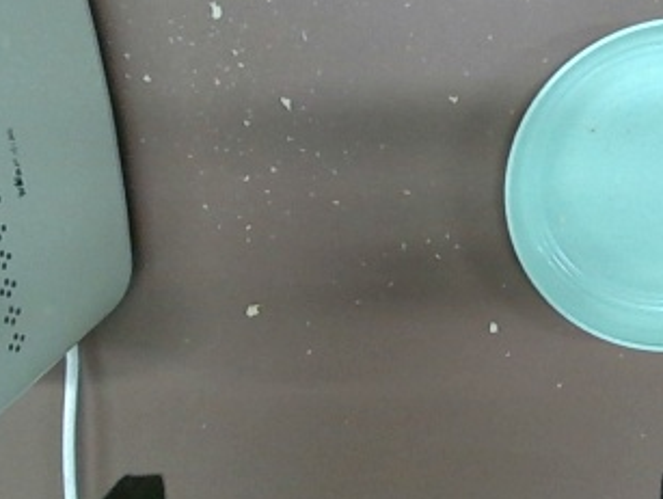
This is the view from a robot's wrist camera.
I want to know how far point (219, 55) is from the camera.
About 19.5in
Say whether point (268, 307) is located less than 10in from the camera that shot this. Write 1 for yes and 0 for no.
0
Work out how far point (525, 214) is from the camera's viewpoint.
About 18.9in
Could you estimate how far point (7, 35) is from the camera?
About 15.8in
